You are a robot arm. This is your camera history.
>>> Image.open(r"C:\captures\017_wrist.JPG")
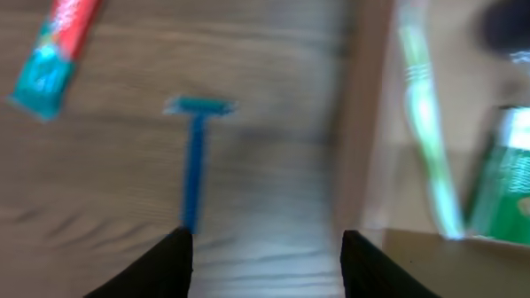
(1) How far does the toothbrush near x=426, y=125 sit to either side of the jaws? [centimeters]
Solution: Right: 11.2 centimeters
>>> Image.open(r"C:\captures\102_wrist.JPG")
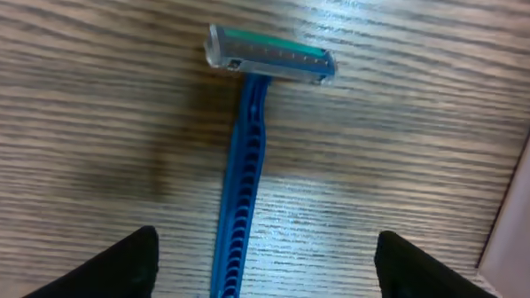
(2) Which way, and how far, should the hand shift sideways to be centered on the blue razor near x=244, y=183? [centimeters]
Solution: Left: 0.8 centimeters
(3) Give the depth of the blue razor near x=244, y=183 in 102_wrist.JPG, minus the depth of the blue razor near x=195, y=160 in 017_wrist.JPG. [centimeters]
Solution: -12.0 centimeters
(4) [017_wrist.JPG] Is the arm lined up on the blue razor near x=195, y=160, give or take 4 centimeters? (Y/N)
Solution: N
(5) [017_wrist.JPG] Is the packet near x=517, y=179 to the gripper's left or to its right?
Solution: Right
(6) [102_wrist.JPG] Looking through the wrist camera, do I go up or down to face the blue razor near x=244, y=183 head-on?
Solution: Up
